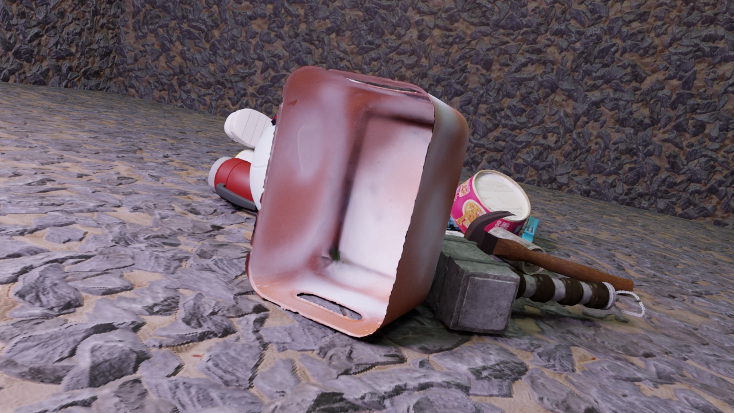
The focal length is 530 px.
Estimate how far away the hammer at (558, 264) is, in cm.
89.6
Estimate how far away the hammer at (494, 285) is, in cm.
71.4
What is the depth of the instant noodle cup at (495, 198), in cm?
111.0
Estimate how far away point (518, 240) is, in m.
0.961
